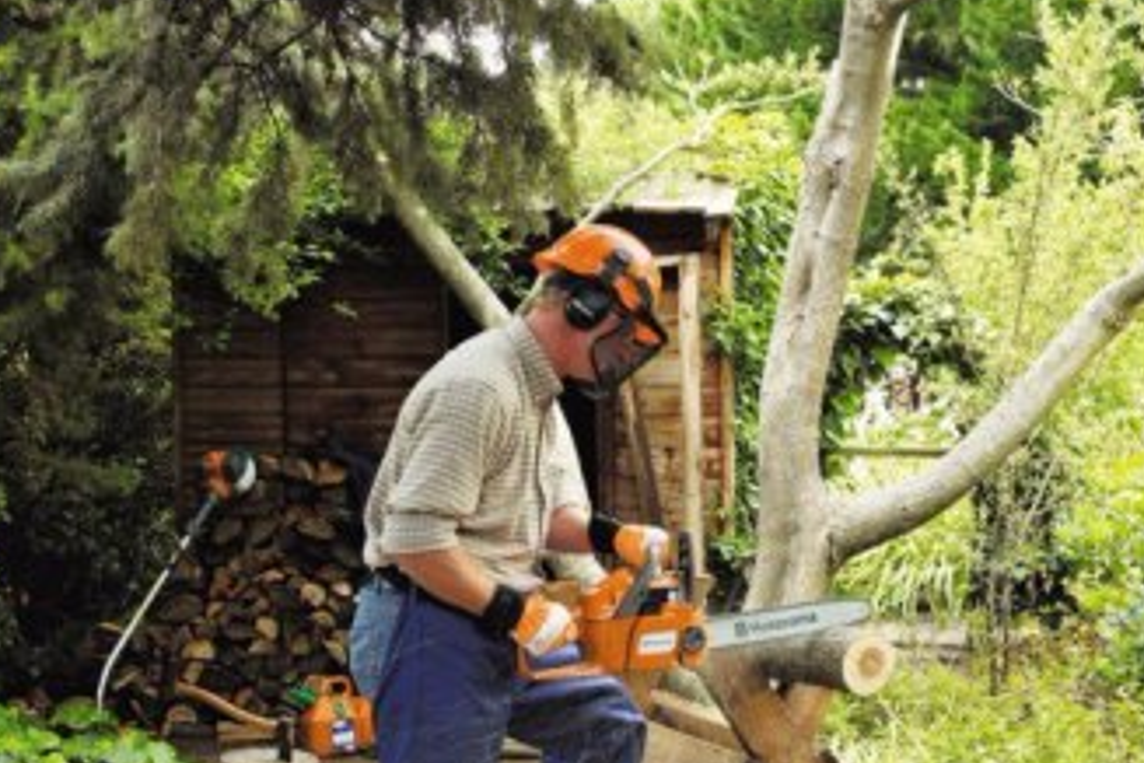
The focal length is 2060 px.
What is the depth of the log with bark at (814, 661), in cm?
482.0
